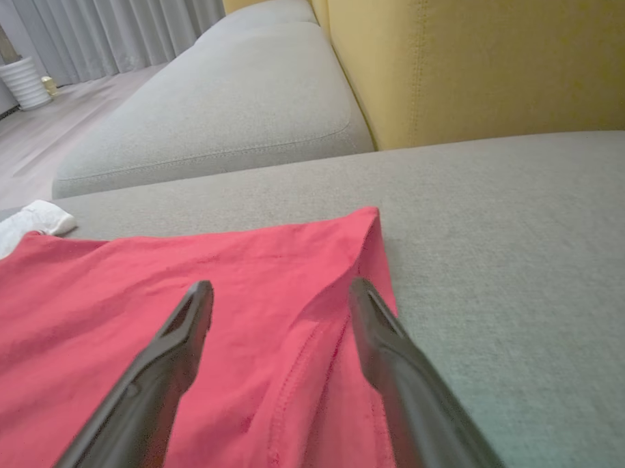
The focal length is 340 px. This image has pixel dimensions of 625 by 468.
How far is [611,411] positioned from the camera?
0.14 m

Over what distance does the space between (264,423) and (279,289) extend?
0.274 feet

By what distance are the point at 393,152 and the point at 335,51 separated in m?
0.80

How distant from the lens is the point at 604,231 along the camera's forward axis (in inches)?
8.73

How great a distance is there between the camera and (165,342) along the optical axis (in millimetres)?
78

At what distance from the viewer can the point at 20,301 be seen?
211 mm

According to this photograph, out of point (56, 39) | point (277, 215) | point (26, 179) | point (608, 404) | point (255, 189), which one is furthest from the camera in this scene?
point (56, 39)

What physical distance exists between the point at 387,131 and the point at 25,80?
3477 mm

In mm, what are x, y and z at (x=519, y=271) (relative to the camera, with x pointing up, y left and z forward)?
(-21, -116, 200)

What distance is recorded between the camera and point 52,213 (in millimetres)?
294

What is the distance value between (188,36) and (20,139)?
74.87 inches

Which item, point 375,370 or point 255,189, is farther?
point 255,189

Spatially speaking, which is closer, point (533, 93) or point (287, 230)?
point (287, 230)

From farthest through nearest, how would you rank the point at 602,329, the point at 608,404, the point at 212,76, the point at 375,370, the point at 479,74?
the point at 212,76, the point at 479,74, the point at 602,329, the point at 608,404, the point at 375,370

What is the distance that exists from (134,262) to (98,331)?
57 millimetres

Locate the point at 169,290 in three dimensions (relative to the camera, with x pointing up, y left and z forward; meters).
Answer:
(-0.036, 0.090, 0.202)

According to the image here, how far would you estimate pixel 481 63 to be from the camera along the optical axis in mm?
406

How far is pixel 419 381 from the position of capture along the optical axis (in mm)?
71

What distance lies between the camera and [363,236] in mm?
206

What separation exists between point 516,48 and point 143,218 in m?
0.43

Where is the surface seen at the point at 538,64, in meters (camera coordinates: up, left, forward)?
(0.186, -0.248, 0.405)

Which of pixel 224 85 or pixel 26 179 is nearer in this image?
pixel 224 85

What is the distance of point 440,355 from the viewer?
161 mm
